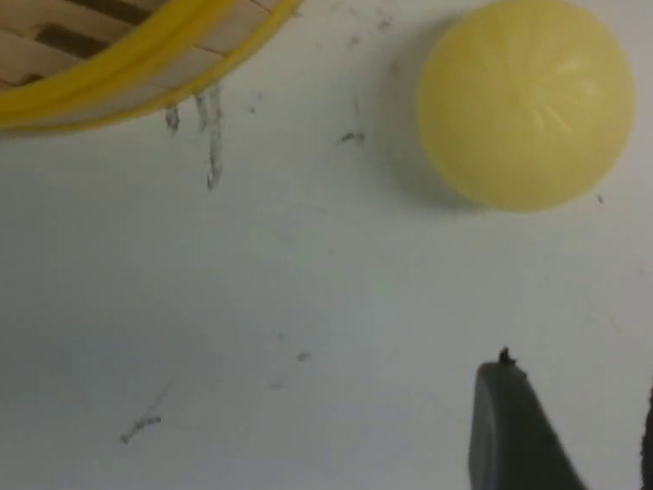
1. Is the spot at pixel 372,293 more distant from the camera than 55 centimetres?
No.
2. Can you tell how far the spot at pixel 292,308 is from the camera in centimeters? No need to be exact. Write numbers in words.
Twenty-four centimetres.
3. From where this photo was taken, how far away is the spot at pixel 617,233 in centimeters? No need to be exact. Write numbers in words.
Twenty-two centimetres.
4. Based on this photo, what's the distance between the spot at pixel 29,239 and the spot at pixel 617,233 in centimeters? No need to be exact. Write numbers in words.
Nineteen centimetres.
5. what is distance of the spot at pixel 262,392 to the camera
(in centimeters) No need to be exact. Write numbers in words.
Twenty-five centimetres.
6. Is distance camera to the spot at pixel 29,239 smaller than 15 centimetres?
No.
